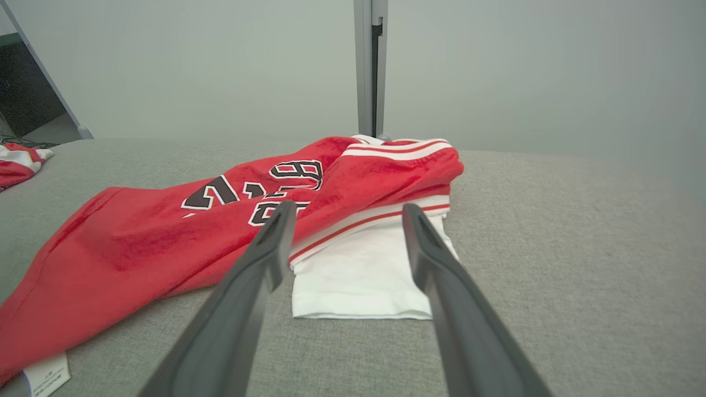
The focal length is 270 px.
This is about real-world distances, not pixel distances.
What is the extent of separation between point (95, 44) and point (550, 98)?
113.3cm

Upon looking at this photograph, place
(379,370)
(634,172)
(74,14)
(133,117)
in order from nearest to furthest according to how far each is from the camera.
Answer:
(379,370) → (634,172) → (74,14) → (133,117)

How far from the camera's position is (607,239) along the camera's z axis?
0.237 m

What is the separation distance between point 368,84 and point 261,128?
1.048 feet

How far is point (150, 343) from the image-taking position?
0.591 feet

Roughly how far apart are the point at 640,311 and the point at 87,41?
3.813 ft

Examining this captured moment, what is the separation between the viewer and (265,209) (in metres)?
0.233

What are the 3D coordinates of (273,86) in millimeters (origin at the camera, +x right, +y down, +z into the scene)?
(-195, -271, 666)

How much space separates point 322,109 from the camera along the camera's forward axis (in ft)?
2.222

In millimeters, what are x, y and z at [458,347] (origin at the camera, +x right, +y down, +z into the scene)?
(24, 34, 60)

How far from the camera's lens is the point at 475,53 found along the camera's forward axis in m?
0.535

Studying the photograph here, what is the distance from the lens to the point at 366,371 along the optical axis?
163mm

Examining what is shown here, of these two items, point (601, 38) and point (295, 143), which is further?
point (601, 38)

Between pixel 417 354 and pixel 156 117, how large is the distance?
3.132 ft

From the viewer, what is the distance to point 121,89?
0.760 metres

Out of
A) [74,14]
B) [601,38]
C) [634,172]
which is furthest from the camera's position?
[74,14]

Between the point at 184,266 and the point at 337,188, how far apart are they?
0.438 feet

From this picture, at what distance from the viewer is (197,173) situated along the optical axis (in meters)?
0.350

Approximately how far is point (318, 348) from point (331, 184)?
121 millimetres

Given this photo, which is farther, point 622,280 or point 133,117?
point 133,117

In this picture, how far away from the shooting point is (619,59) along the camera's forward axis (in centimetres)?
48.6

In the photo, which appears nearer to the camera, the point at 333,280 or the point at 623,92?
the point at 333,280

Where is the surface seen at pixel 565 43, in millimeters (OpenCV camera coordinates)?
(405, -287, 491)
